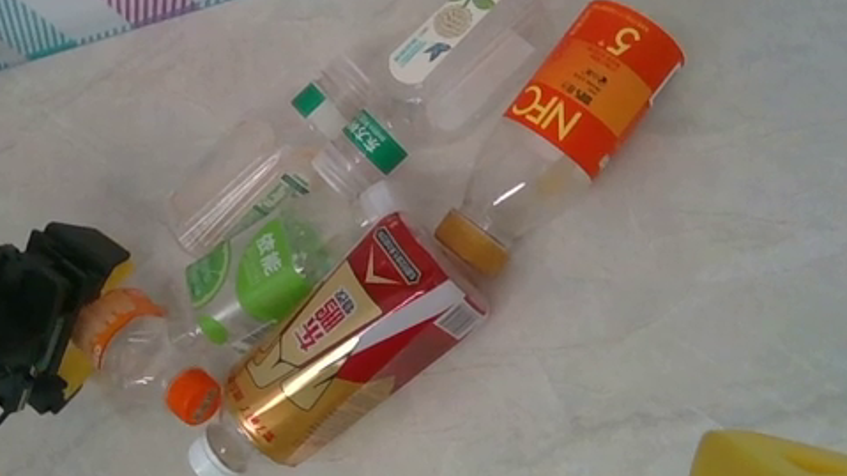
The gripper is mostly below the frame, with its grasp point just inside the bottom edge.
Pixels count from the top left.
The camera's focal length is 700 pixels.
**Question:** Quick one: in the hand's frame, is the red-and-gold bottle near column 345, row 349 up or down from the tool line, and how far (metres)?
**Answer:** It's 0.142 metres down.

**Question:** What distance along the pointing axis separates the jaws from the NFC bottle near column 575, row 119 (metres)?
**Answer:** Approximately 0.256 metres.

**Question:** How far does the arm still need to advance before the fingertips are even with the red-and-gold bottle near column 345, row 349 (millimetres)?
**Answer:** 211 millimetres more.

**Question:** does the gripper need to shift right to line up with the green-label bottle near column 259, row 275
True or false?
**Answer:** false

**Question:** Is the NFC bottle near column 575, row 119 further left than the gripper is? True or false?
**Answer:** false

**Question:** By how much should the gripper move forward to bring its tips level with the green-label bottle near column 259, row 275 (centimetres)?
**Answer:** It's 27.4 centimetres.

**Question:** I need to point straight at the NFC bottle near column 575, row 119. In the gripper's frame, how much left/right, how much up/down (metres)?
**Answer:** Go 0.117 metres right and 0.038 metres down.

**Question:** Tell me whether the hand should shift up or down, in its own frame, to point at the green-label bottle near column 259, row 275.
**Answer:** Move down.

